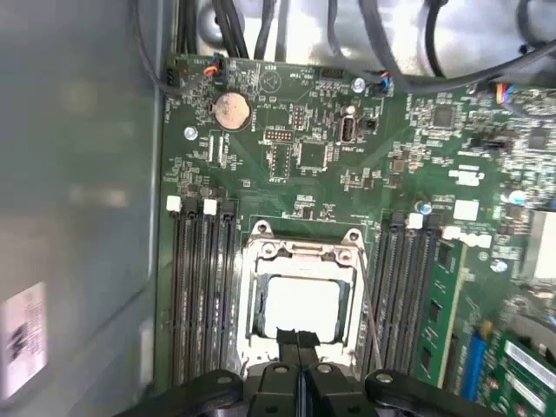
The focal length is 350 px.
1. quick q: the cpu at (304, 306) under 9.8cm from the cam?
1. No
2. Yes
1.
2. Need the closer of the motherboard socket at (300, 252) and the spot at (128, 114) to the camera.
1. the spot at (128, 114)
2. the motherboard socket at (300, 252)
1.
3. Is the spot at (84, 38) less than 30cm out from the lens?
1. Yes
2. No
1.
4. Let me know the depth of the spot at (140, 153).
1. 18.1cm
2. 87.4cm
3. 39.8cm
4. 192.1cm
1.
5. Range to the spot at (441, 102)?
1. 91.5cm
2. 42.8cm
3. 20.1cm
3.
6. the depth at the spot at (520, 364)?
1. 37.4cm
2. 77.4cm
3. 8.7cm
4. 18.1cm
4.
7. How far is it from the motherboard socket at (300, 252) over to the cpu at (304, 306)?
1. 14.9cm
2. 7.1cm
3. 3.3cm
3.
